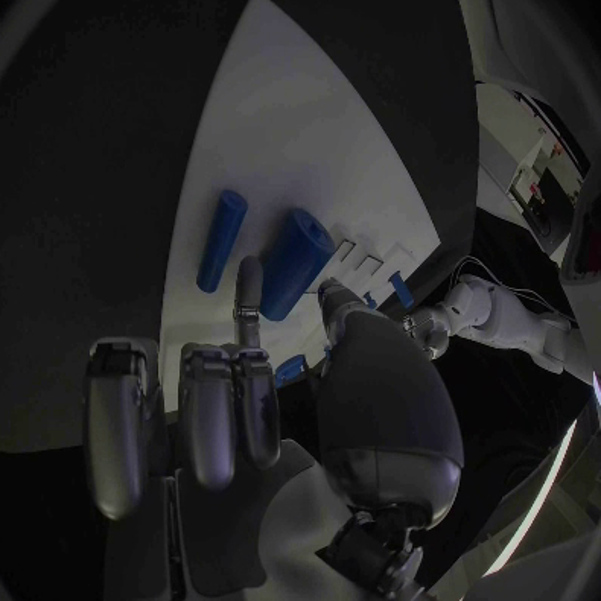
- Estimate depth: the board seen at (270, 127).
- about 77 millimetres
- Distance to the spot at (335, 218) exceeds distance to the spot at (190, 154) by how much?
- about 70 millimetres
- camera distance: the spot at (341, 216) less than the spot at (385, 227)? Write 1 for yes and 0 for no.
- 1
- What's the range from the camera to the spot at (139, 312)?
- about 109 millimetres
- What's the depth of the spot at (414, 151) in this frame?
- about 131 millimetres
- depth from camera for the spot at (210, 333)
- about 162 millimetres
